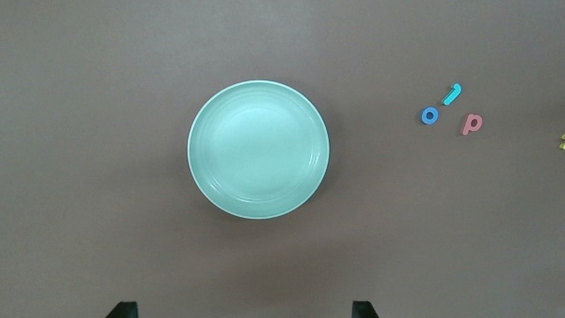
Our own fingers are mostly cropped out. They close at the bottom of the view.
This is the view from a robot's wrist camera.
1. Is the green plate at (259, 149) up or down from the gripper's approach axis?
up
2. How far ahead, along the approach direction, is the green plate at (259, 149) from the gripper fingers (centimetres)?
about 36.9 centimetres
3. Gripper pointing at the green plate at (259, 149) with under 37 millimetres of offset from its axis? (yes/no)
no
